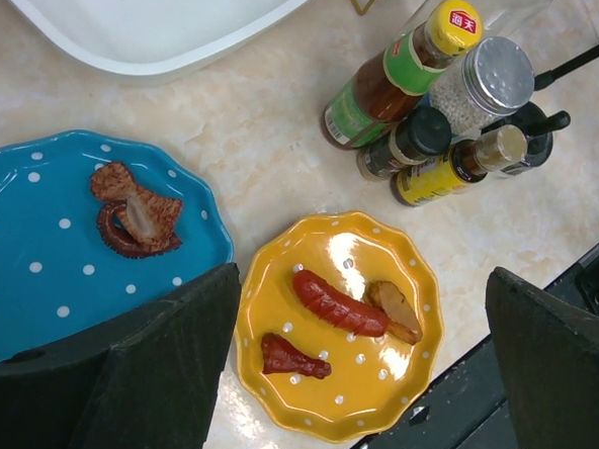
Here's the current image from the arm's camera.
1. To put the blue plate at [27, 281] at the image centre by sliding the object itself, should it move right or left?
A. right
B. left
A
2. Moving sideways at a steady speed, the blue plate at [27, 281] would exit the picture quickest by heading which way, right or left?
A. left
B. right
A
